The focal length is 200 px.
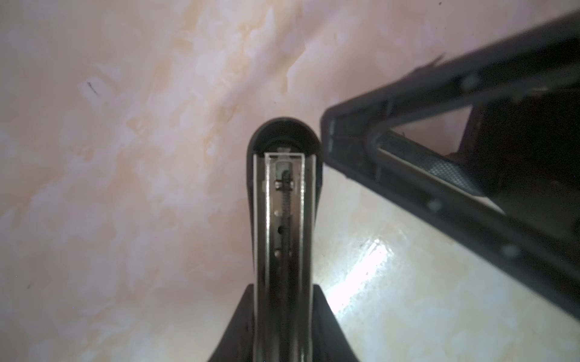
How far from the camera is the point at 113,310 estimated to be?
108mm

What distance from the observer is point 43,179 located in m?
0.104

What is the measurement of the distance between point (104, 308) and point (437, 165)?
186 mm

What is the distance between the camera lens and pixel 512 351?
0.419 feet

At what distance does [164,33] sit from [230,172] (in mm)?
78

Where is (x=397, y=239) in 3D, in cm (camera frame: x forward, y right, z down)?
(12.1, 6.8, 3.3)

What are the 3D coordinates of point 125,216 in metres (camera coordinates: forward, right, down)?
(0.108, -0.083, 0.018)

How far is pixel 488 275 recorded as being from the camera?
126mm

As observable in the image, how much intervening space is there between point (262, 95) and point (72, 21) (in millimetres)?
103

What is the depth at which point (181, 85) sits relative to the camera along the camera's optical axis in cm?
11.0

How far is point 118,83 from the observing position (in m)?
0.107

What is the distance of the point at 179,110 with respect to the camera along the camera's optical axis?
4.32 inches

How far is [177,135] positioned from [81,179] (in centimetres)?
5.3

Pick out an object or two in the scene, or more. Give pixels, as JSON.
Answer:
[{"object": "stapler", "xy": [284, 204]}]

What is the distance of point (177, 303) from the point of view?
0.110 metres
